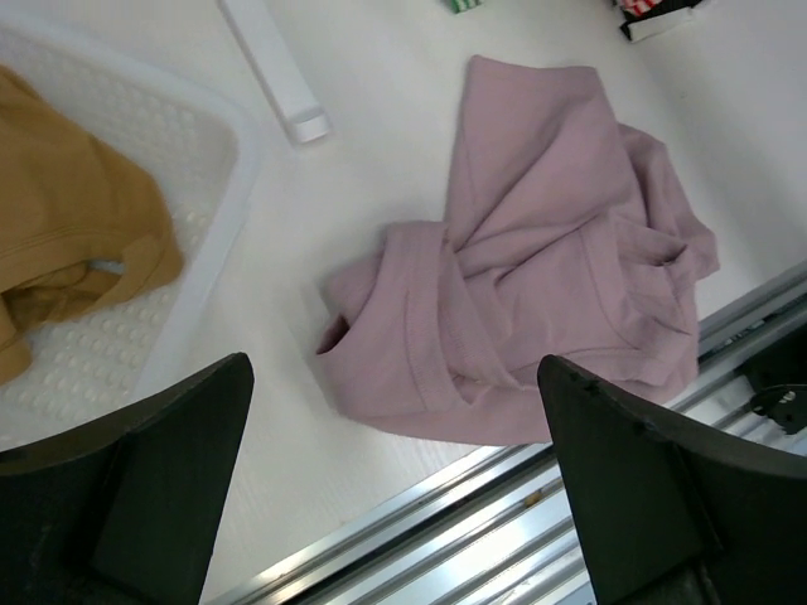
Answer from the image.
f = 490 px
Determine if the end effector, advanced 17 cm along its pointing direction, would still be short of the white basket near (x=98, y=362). no
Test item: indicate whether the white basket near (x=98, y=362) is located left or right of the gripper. My answer: left.
